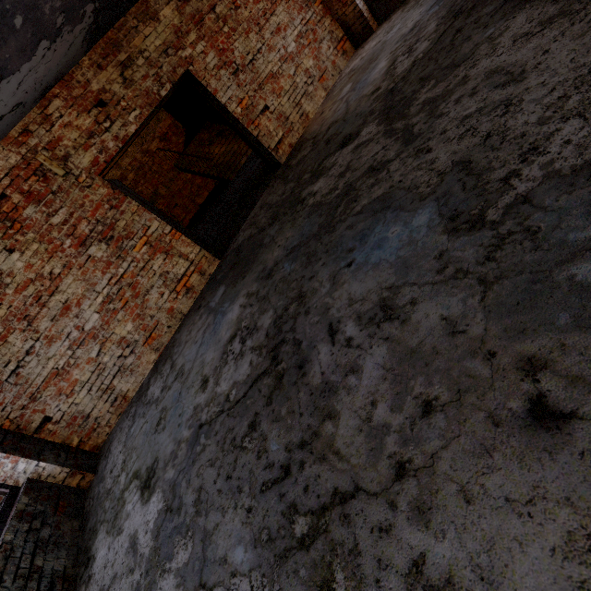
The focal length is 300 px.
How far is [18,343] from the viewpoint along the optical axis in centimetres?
402

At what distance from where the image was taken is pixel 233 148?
36.7 feet

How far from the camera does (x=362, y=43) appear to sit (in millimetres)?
6727

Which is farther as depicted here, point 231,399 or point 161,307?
point 161,307

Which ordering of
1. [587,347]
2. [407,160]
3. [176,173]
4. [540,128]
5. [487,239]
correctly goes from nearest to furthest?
[587,347], [487,239], [540,128], [407,160], [176,173]

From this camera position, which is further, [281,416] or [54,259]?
[54,259]

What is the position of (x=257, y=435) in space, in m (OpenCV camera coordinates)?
(-0.26, 0.96, 2.04)

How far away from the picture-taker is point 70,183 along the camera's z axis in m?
4.23

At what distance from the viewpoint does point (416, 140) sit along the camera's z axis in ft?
8.61

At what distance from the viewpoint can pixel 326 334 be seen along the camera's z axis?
2.08 m

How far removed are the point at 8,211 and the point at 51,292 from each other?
114 cm

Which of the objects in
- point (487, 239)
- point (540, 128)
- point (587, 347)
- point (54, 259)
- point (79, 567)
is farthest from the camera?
point (54, 259)

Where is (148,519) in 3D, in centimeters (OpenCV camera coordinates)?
(-123, 187, 247)

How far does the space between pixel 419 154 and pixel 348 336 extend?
1686 mm

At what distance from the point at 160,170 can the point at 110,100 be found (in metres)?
9.45

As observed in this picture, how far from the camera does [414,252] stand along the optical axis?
6.18 feet

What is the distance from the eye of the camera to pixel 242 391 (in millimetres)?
2480

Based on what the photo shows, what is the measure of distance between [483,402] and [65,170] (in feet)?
18.0

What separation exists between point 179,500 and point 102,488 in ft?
6.99

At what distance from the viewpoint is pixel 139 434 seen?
3664 mm

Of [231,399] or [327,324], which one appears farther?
[231,399]

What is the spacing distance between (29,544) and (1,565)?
0.31m

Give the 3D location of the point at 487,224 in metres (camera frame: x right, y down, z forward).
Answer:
(1.03, -0.38, 1.59)
